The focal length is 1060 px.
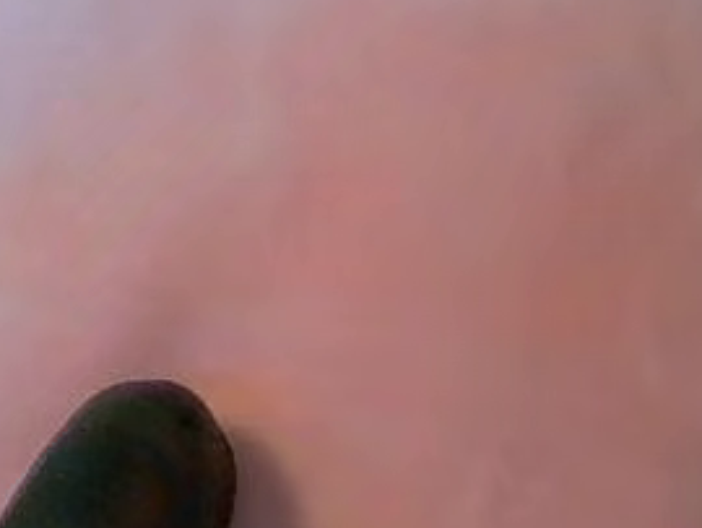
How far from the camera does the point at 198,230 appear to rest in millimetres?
123

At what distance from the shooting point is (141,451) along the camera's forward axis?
3.49 inches

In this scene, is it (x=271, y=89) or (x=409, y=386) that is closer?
(x=409, y=386)

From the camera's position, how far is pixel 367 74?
13.3 cm

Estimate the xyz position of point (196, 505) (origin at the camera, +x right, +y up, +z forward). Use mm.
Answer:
(-14, -22, 94)

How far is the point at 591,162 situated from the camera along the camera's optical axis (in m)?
0.125

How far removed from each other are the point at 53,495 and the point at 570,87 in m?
0.081

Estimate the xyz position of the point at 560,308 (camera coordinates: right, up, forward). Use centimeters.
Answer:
(2.2, -0.5, 11.4)

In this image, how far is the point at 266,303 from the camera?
0.385ft

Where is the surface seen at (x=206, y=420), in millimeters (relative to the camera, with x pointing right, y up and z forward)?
(-14, -15, 101)

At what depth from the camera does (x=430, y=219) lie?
121 millimetres

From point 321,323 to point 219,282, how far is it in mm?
13

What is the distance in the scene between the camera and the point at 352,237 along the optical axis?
0.120 meters

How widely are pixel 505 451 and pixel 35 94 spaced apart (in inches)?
3.22

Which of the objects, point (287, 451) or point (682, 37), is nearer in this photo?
point (287, 451)

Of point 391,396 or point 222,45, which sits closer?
point 391,396

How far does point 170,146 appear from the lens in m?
0.131

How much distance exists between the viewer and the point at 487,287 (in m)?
0.116

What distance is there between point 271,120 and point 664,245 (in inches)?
1.92

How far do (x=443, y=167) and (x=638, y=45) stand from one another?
0.105 feet
